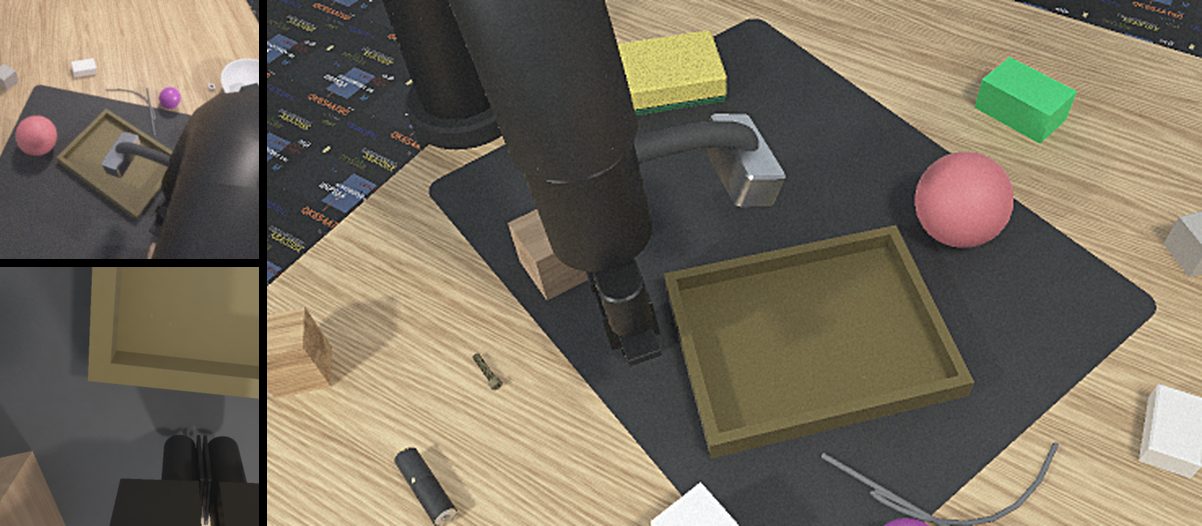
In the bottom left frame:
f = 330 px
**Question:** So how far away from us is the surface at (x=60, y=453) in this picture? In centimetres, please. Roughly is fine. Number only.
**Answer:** 14

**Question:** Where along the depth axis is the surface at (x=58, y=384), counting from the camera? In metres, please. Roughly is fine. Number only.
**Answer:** 0.13

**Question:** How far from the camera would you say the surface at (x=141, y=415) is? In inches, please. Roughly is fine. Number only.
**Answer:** 5

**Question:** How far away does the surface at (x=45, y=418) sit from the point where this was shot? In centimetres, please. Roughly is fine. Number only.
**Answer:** 14

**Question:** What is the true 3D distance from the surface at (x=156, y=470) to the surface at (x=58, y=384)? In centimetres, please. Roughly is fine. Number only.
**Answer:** 5

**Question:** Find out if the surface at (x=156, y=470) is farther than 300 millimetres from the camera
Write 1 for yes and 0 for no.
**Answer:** 0

